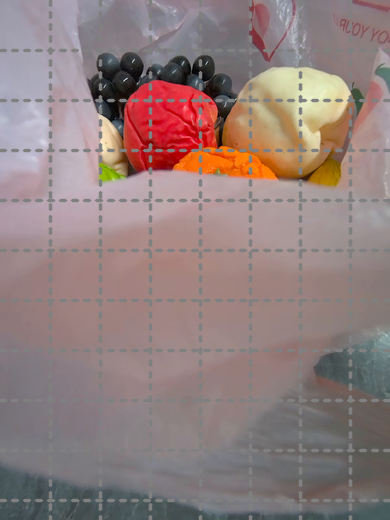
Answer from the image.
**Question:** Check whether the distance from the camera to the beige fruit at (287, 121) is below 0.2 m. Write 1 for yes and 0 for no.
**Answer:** 1

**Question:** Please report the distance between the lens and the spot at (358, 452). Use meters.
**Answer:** 0.11

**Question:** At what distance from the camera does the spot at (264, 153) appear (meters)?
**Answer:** 0.13

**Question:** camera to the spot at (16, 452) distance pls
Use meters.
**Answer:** 0.14

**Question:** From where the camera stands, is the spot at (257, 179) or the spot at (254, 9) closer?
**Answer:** spot at (257, 179)

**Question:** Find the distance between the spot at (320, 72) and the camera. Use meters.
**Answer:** 0.12

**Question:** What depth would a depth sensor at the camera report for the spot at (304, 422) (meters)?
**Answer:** 0.12

